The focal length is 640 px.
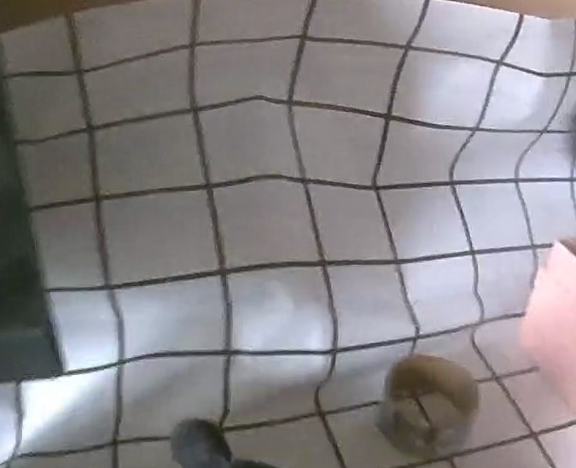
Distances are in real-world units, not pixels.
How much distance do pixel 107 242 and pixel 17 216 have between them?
0.338ft

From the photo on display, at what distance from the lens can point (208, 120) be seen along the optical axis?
281 mm

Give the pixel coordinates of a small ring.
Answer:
(428, 406)

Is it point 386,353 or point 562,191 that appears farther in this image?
point 562,191

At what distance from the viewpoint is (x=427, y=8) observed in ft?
0.838

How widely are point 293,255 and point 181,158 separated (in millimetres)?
64

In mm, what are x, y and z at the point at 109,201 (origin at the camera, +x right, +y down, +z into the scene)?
(-74, -15, 260)

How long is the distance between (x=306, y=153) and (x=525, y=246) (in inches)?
5.46

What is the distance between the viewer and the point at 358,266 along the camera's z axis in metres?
0.292

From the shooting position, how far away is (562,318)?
28.8 centimetres

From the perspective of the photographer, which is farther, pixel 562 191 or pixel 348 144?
pixel 562 191

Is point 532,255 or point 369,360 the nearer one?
point 369,360

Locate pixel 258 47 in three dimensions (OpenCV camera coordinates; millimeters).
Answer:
(-11, -80, 265)

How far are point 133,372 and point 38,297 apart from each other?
0.095 m

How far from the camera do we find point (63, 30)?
0.223 meters

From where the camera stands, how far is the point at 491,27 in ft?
0.874

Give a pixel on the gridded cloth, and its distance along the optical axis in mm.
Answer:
(268, 222), 272 mm

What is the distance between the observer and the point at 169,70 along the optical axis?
10.33 inches

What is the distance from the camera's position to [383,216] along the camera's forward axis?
313 millimetres
